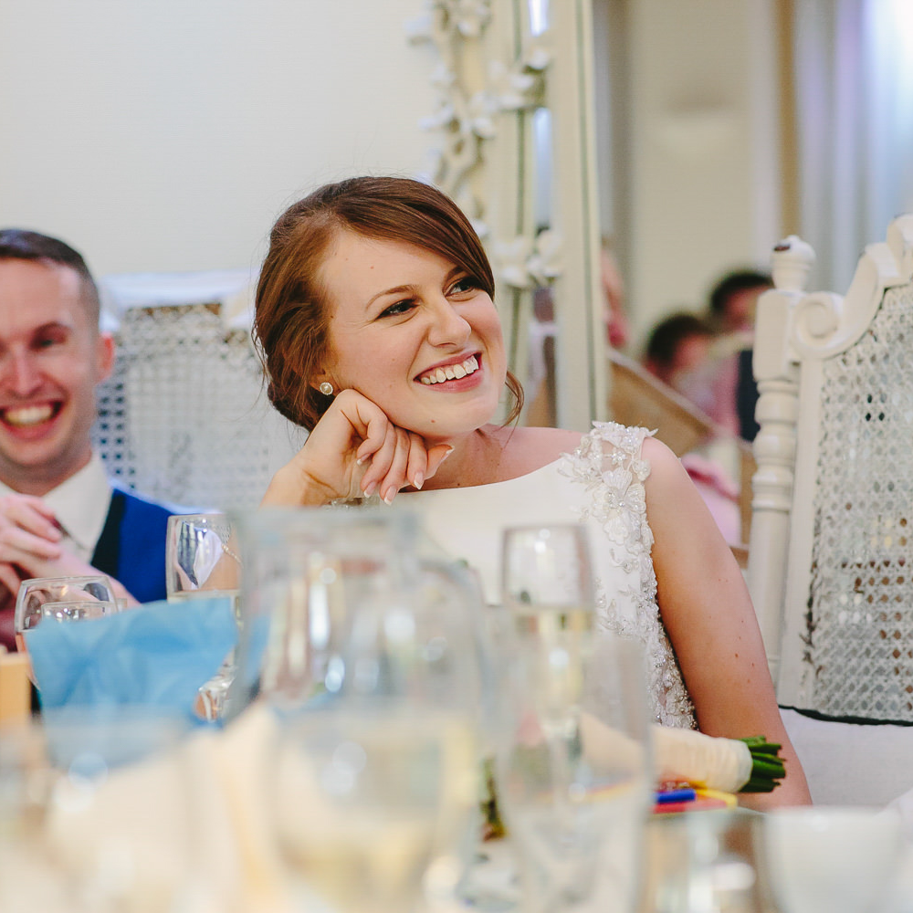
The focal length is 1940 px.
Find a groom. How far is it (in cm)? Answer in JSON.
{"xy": [1, 463], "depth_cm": 221.5}
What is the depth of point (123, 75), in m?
2.451
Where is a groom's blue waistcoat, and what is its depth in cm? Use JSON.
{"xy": [110, 553], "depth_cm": 216.1}
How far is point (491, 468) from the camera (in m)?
1.704
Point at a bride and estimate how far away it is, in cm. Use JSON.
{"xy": [473, 477], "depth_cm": 170.0}
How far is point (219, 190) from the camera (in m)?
2.426
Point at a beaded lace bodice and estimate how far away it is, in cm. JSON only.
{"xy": [609, 529], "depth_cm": 163.5}
